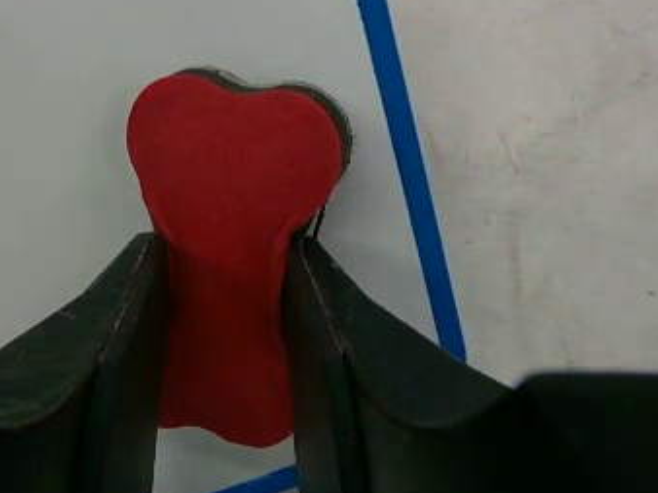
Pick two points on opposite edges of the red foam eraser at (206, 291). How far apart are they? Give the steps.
Actual size ≈ 6.4 cm
Edges: (179, 425), (248, 89)
Size in the image = √((248 − 179)² + (425 − 89)²) = 343 px
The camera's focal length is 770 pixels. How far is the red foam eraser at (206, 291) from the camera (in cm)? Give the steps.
Depth = focal length × actual size / size in the image = 770 × 6.4 / 343 = 14.4 cm
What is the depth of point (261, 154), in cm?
13.4
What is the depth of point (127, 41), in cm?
15.1
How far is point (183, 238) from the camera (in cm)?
13.8
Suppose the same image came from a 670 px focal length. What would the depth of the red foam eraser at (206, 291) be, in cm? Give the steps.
Depth = focal length × actual size / size in the image = 670 × 6.4 / 343 = 12.5 cm
